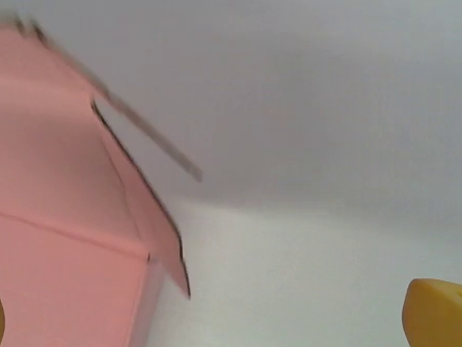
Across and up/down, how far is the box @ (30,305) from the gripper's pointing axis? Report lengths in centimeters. Left by 9 centimeters, down by 10 centimeters
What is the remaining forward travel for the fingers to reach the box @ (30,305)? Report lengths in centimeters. 9 centimeters
